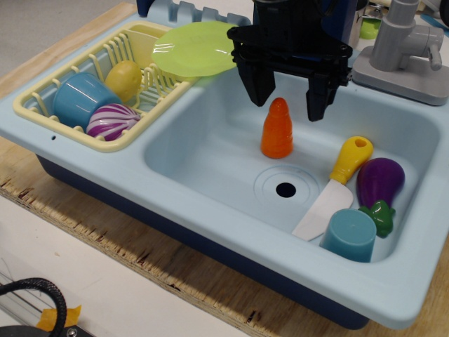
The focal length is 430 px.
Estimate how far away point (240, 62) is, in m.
0.339
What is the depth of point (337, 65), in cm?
31.2
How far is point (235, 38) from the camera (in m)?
0.332
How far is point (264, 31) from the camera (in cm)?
30.3
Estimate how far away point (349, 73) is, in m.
0.308
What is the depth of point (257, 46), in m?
0.321
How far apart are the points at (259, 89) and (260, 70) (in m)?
0.016
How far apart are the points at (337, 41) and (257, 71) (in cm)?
7.2
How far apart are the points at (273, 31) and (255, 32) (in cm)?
3.3
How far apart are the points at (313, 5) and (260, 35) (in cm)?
4.4
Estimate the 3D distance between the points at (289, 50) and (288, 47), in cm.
0.3
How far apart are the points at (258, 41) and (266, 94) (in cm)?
6.3
